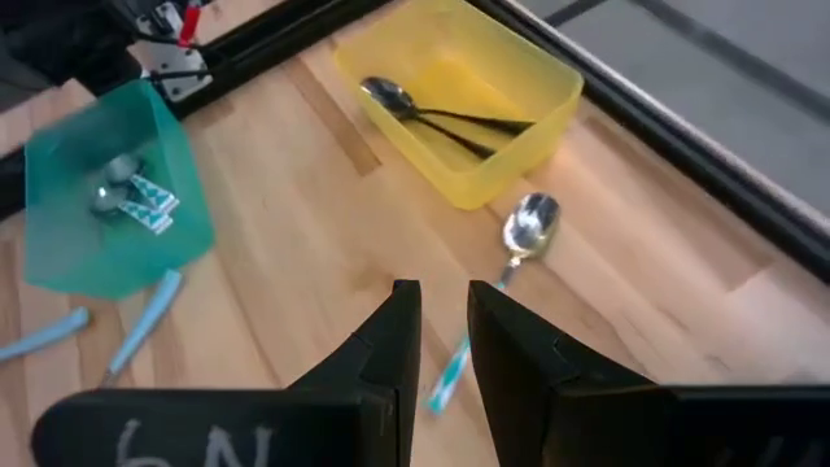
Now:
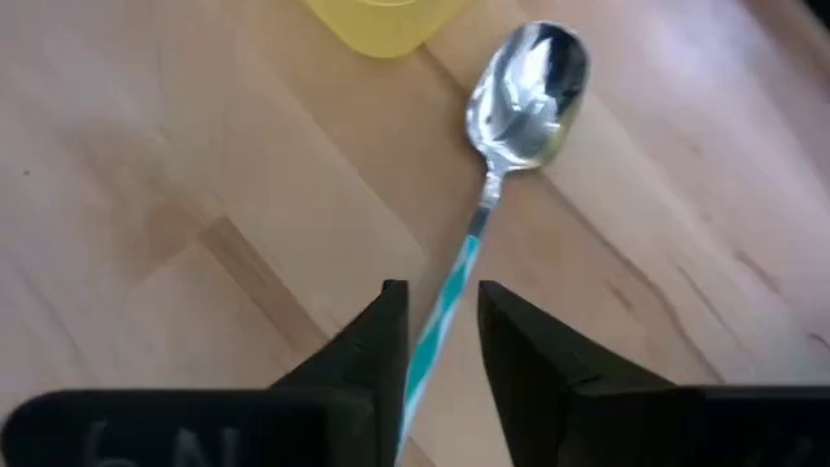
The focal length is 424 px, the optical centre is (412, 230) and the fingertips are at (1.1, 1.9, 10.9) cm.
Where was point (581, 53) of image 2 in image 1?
[552, 204]
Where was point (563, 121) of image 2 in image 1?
[548, 233]
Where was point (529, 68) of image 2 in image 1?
[528, 210]
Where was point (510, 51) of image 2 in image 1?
[521, 203]
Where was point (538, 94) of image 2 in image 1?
[531, 221]
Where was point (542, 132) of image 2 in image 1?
[535, 238]
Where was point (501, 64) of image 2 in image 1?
[517, 209]
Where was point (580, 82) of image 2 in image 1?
[552, 216]
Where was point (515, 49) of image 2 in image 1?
[523, 202]
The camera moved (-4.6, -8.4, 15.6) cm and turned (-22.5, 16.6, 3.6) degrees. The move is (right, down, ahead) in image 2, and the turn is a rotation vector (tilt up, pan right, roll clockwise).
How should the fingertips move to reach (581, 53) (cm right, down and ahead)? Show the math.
In image 1: (552, 204)
Lens distortion: small
Without the rotation = (552, 204) rotated by (22.5, -16.6, -3.6) degrees = (423, 23)
Parallax in x = 423 - 581 = -158 px
Pixels from centre = 423 - 412 = 11 px
Depth = (focal length × move right - pixels from centre × move ahead) / parallax = (424 × (-4.6) - 11 × 15.6) / (-158) = (-1950.4 - 171.6) / (-158) = -2122 / (-158) = 13.4 cm
Right of the camera = (x - centre x) × depth / focal length = (581 - 412) × 13.4 / 424 = 5.3 cm
Down from the camera = (y - centre y) × depth / focal length = (53 - 230) × 13.4 / 424 = -5.6 cm
From the fingertips = (right, down, depth) - fingertips = (5.3, -5.6, 13.4) - (1.1, 1.9, 10.9) = (4.2, -7.5, 2.5) cm
Would the fingertips close on that exact spot? no
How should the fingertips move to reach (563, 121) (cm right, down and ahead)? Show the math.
In image 1: (548, 233)
Lens distortion: small
Without the rotation = (548, 233) rotated by (22.5, -16.6, -3.6) degrees = (419, 56)
Parallax in x = 419 - 563 = -144 px
Pixels from centre = 419 - 412 = 7 px
Depth = (focal length × move right - pixels from centre × move ahead) / parallax = (424 × (-4.6) - 7 × 15.6) / (-144) = (-1950.4 - 109.2) / (-144) = -2059.6 / (-144) = 14.3 cm
Right of the camera = (x - centre x) × depth / focal length = (563 - 412) × 14.3 / 424 = 5.1 cm
Down from the camera = (y - centre y) × depth / focal length = (121 - 230) × 14.3 / 424 = -3.7 cm
From the fingertips = (right, down, depth) - fingertips = (5.1, -3.7, 14.3) - (1.1, 1.9, 10.9) = (4.0, -5.6, 3.4) cm
Would the fingertips close on that exact spot? no
